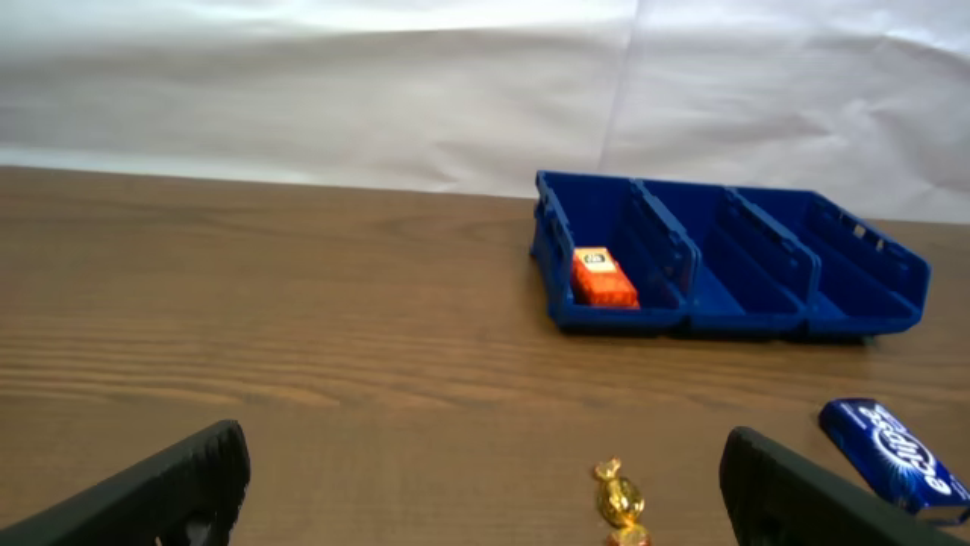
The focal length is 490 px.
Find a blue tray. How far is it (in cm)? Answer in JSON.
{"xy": [749, 260], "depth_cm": 44.2}
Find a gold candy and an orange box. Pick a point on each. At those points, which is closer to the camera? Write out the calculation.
Gold candy: pixel (617, 495), depth ≈ 27.0 cm
Orange box: pixel (603, 288), depth ≈ 37.9 cm
Comparison: 27.0 < 37.9
Closer: gold candy
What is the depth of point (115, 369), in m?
0.324
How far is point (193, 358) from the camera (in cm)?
33.8
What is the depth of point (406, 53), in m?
0.524
